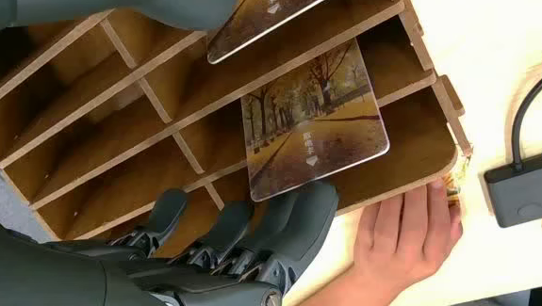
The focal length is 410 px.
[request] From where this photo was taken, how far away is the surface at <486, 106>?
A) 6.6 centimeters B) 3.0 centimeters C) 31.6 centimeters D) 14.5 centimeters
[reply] C)
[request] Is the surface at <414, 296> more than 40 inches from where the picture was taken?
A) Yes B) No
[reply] B)
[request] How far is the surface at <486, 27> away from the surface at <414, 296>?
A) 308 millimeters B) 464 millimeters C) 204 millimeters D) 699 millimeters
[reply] A)
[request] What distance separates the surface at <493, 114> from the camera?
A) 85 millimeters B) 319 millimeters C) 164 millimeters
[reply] B)
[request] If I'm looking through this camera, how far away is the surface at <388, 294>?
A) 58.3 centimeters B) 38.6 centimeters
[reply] B)
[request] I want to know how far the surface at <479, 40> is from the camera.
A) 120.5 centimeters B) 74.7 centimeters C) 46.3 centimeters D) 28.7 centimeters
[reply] D)
